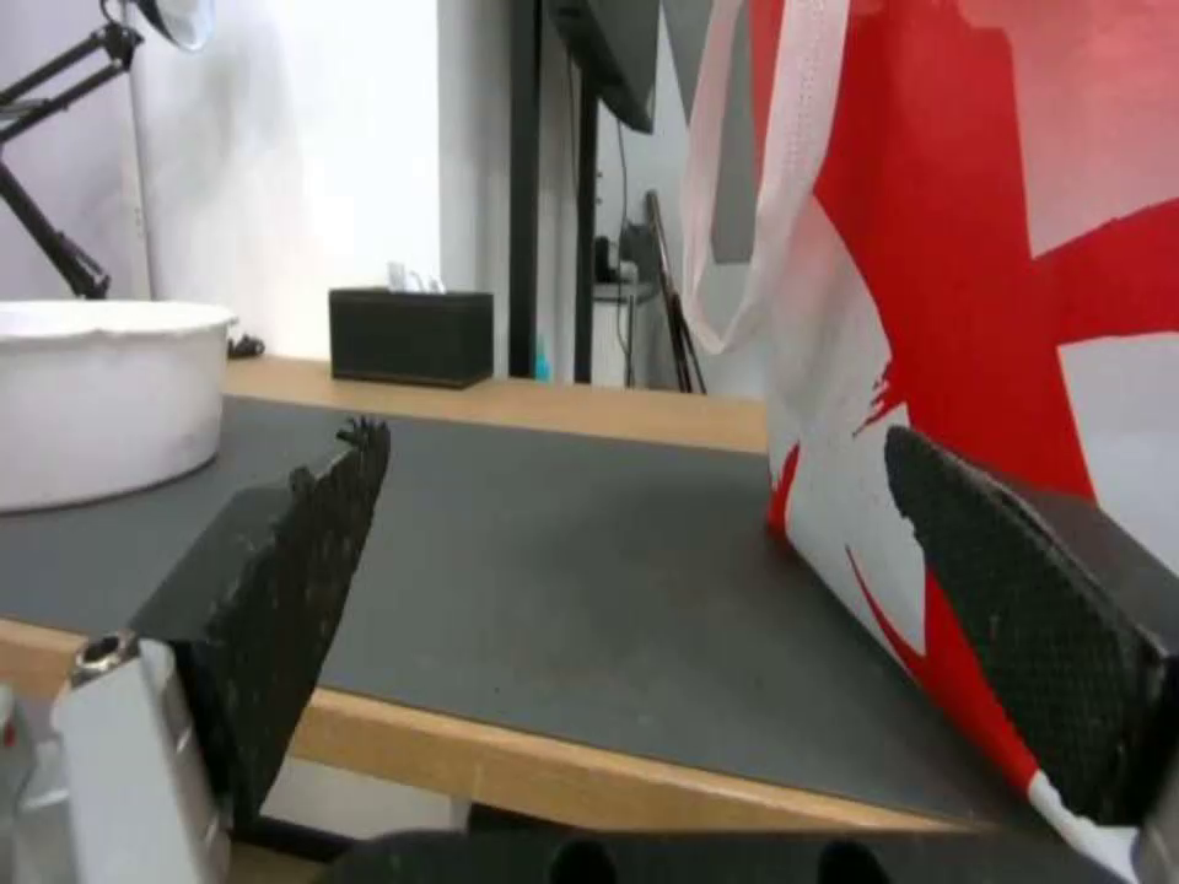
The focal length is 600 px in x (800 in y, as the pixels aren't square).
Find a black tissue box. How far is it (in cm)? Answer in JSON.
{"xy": [391, 335], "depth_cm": 82.7}
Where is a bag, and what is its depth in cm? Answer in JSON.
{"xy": [964, 265], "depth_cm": 19.7}
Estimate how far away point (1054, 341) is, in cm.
18.1
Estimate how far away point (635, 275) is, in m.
2.404
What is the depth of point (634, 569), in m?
0.386
